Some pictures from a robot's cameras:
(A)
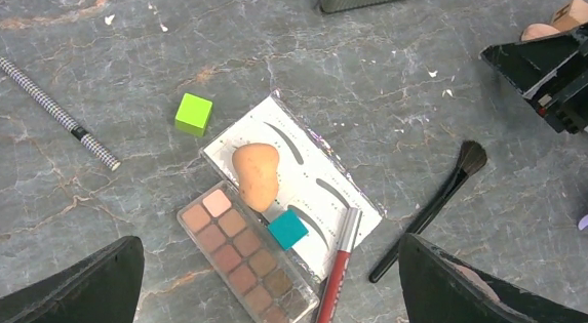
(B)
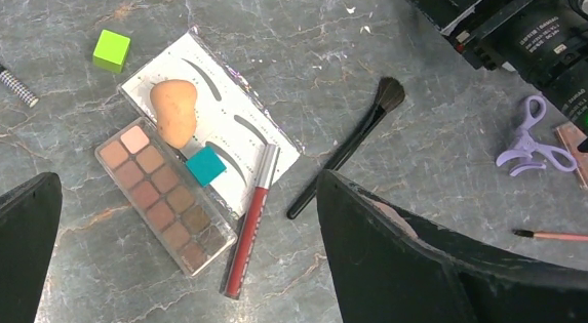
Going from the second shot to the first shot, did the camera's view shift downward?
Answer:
No.
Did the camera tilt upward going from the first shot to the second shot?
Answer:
No.
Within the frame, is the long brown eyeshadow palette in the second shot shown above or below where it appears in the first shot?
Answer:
Above.
